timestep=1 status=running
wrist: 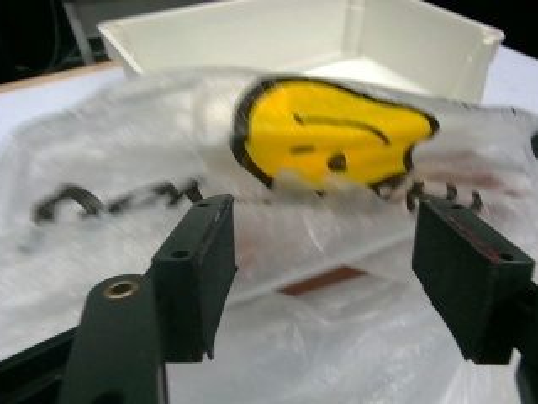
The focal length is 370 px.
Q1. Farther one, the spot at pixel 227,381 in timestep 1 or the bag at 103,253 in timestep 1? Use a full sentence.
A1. Given the spot at pixel 227,381 in timestep 1 and the bag at 103,253 in timestep 1, the farther one from the lens is the bag at 103,253 in timestep 1.

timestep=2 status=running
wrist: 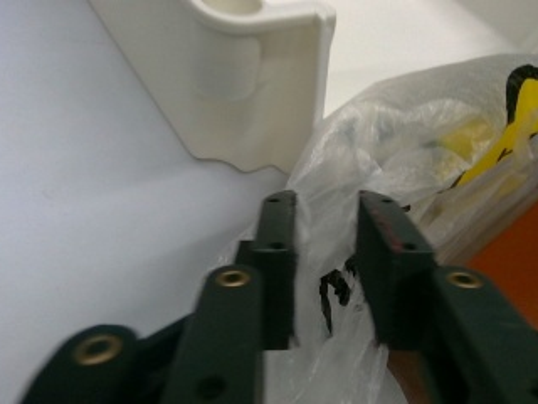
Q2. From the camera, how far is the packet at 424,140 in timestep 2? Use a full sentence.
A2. Looking through the camera, the packet at 424,140 in timestep 2 is about 4.5 inches away.

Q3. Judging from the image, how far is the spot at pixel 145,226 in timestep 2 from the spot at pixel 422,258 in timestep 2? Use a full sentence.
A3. The Euclidean distance from the spot at pixel 145,226 in timestep 2 to the spot at pixel 422,258 in timestep 2 measures 4.0 inches.

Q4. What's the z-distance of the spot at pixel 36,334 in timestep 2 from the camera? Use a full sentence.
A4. Looking through the camera, the spot at pixel 36,334 in timestep 2 is about 4.4 inches away.

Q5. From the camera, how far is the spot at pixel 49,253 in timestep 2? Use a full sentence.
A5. The range from the camera to the spot at pixel 49,253 in timestep 2 is 5.0 inches.

